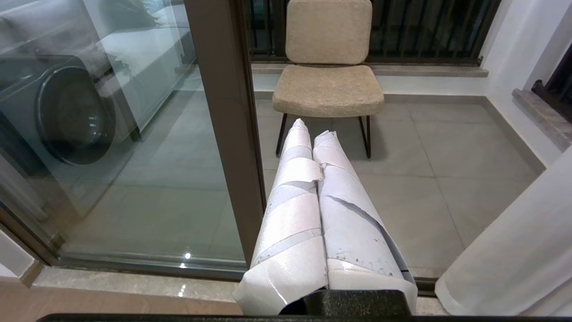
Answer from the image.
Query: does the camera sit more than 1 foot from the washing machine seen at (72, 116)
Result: yes
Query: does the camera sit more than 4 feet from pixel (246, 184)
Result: no
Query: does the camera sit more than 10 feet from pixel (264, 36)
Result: no
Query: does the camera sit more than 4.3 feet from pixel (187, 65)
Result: no
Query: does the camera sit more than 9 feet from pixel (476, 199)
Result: no
